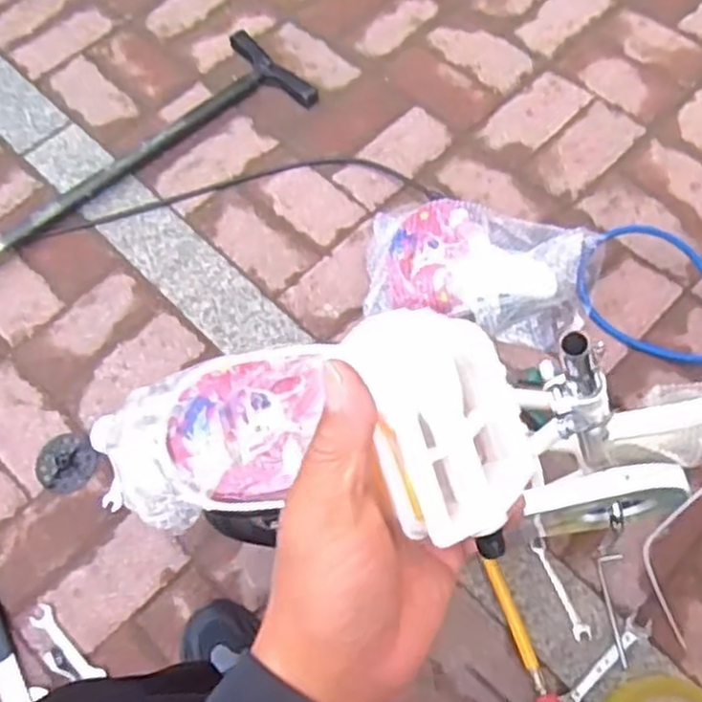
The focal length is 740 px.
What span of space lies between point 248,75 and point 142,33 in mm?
236

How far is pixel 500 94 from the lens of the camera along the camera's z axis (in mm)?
1212

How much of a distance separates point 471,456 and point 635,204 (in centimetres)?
89.0

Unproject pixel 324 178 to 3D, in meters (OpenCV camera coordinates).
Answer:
(-0.041, -0.267, 1.151)

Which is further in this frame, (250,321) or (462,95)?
(462,95)

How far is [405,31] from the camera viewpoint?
1293 millimetres

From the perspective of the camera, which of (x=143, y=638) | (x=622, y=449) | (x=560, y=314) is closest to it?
(x=622, y=449)

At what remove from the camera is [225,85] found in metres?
1.25

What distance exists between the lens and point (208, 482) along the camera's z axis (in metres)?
0.55

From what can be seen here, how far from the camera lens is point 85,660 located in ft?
2.84

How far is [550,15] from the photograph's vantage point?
1.27 metres

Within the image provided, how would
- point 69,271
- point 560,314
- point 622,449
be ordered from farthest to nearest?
1. point 69,271
2. point 560,314
3. point 622,449

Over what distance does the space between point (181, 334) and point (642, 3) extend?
0.97 m

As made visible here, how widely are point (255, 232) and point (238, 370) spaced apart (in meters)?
0.56

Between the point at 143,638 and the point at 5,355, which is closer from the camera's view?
the point at 143,638

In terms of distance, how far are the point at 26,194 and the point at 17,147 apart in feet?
0.33

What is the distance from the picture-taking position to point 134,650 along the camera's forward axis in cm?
86.6

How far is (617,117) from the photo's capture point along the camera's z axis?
3.816 feet

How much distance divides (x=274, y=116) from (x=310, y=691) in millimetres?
1069

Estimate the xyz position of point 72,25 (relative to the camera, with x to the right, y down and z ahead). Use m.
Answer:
(-0.513, -0.600, 1.370)

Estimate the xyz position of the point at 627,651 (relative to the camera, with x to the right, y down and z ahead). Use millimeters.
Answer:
(306, 332, 822)

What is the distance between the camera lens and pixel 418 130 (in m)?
1.17

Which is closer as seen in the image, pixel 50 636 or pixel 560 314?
pixel 50 636
